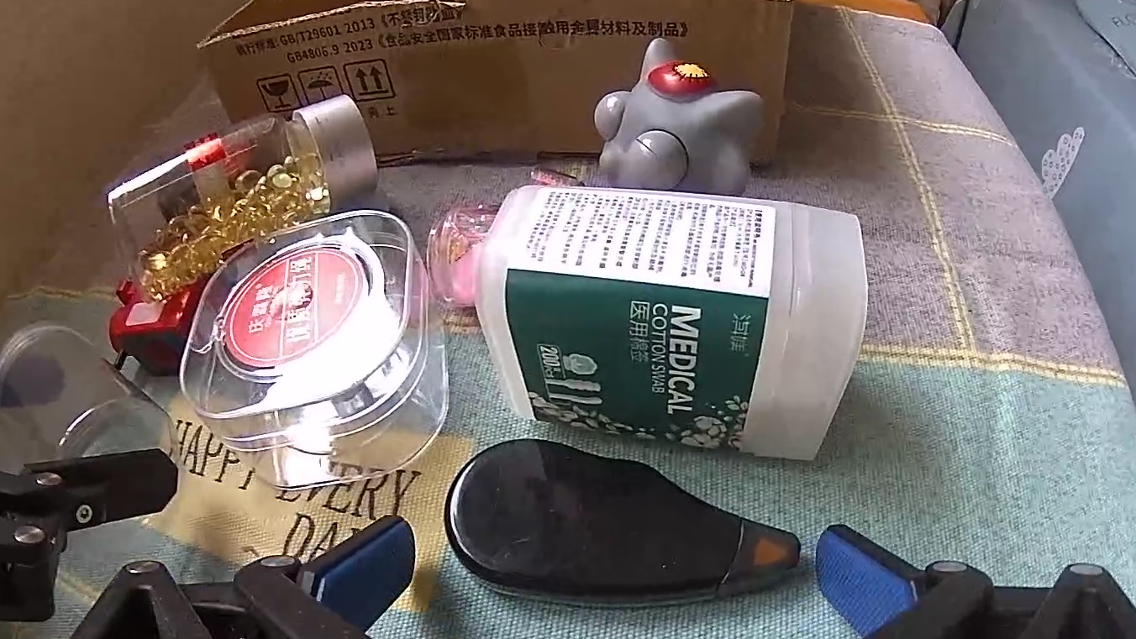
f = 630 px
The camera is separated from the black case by 0.143 metres.
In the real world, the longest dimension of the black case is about 0.084 metres.
